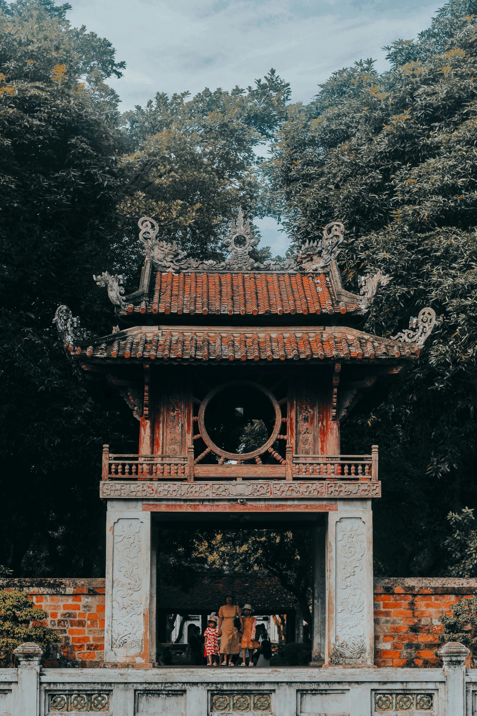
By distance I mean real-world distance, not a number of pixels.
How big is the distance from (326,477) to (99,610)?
5.61m

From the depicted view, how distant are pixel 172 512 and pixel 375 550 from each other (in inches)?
617

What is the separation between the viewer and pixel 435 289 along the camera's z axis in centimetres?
2511

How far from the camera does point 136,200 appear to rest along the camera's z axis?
3092cm

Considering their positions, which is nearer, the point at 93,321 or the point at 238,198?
the point at 93,321

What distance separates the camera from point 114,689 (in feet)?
46.0

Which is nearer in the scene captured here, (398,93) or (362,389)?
(362,389)

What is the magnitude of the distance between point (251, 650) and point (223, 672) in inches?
403

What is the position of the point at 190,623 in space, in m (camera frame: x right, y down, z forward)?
(-2.58, 14.39, 49.03)

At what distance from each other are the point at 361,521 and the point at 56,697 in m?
7.30

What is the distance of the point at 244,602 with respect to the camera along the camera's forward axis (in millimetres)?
35062

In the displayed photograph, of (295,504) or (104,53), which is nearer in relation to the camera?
(295,504)

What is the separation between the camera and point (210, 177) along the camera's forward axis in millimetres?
34281

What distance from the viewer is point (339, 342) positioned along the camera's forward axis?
63.4 ft

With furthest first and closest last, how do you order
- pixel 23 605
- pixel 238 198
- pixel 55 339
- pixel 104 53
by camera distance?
pixel 104 53, pixel 238 198, pixel 55 339, pixel 23 605

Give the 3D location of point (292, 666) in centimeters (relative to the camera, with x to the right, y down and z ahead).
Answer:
(128, 730, 2141)

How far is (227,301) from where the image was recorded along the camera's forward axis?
20.7 meters

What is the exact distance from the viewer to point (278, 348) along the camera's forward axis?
1911 centimetres

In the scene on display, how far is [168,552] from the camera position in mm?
31719

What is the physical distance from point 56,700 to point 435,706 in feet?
19.5

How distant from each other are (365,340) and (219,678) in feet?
27.4

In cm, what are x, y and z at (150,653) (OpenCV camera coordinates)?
(-177, 594, 1814)

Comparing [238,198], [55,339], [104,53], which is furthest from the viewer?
[104,53]
